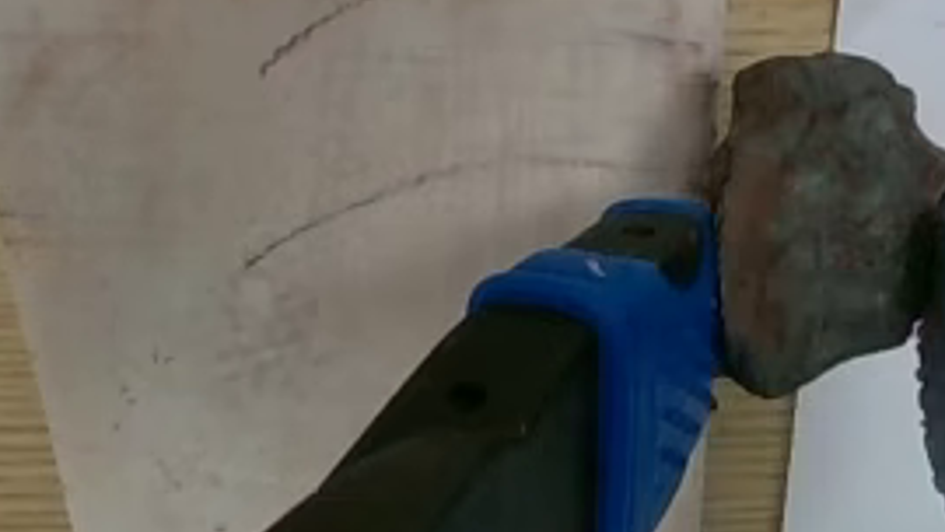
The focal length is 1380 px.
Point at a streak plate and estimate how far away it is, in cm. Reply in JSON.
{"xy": [344, 183], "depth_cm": 11.4}
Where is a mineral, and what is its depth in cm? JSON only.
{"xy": [824, 215], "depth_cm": 12.6}
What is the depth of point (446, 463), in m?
0.092
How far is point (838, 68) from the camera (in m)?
0.127
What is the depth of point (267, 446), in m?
0.127
